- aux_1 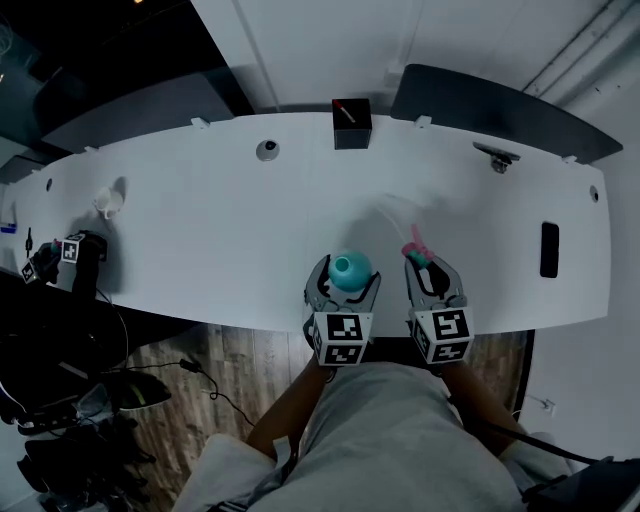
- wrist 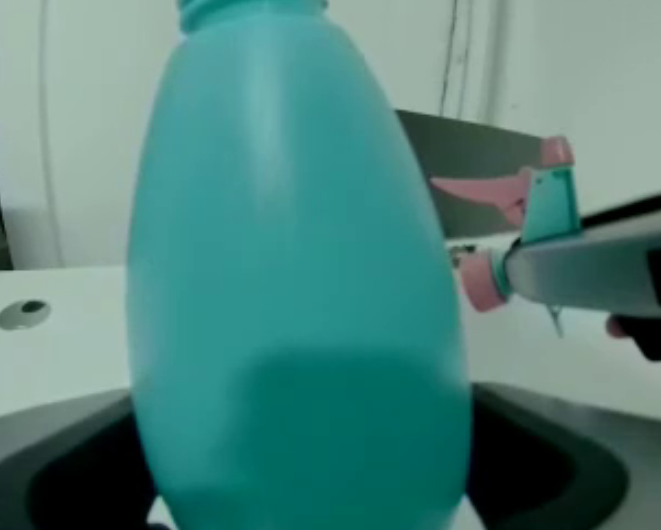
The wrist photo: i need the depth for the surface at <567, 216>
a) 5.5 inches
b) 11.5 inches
a
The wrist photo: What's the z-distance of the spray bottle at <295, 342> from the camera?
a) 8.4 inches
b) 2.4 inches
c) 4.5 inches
b
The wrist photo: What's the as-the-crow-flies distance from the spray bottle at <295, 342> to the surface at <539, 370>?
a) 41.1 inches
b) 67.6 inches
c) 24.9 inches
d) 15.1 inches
d
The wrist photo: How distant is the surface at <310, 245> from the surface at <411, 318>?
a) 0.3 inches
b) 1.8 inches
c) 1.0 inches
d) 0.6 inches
c
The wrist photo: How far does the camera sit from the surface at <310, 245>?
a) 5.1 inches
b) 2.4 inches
b
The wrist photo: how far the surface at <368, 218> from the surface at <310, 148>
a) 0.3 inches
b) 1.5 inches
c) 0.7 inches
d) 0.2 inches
c
